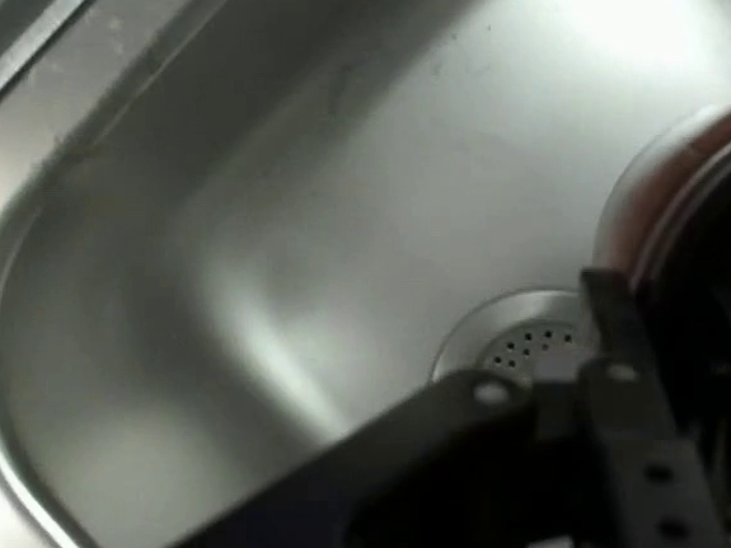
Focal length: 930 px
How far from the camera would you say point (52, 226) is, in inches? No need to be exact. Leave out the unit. 12
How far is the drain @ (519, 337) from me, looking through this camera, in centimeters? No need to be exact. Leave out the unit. 43
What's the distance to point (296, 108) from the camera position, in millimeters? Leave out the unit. 414
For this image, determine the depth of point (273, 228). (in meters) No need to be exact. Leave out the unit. 0.43
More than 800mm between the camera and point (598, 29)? No.
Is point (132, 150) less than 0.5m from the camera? Yes.
